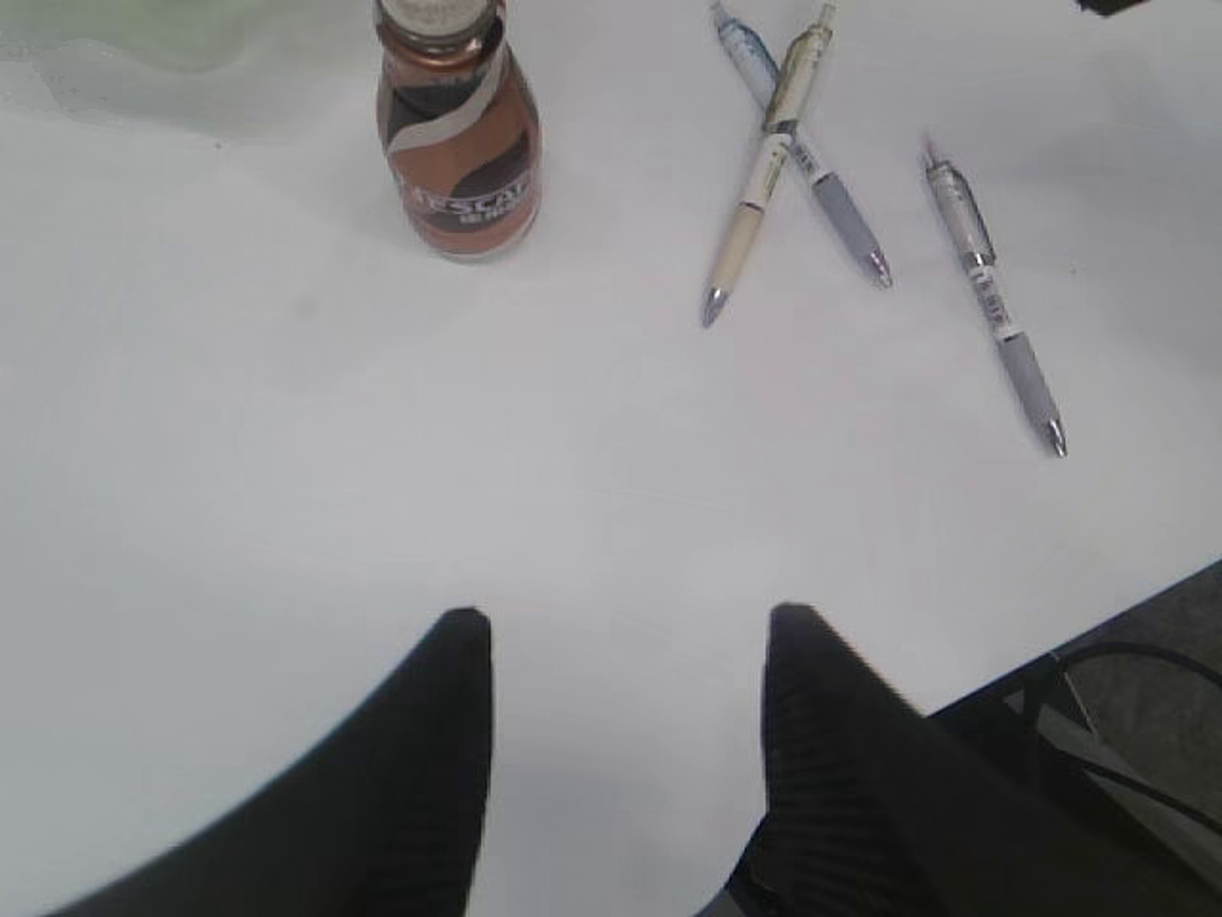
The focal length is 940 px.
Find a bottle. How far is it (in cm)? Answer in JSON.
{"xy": [455, 104], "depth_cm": 29.5}
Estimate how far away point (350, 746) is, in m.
0.085
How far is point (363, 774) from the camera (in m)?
0.080
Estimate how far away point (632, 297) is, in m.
0.410
